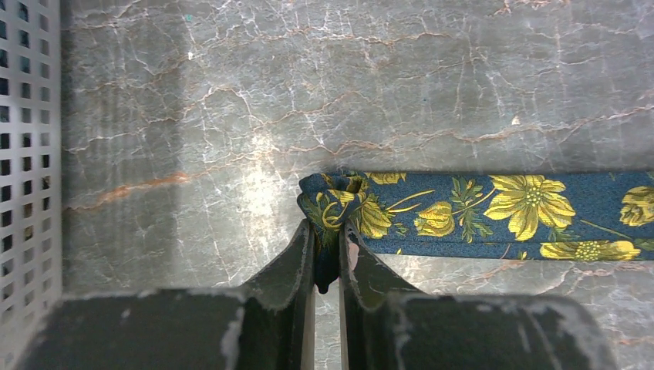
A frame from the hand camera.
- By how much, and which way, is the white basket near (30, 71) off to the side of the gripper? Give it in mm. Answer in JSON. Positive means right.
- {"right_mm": -125}
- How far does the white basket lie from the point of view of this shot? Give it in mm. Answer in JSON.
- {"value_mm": 140}
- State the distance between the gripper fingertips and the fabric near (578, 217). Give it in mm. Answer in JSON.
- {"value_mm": 135}
